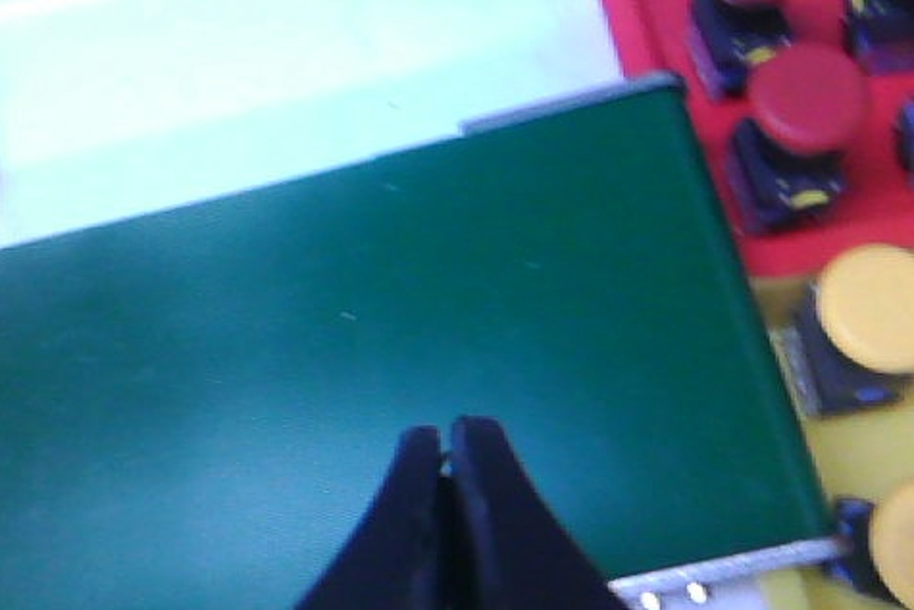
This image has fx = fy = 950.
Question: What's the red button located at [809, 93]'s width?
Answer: 3.6 cm

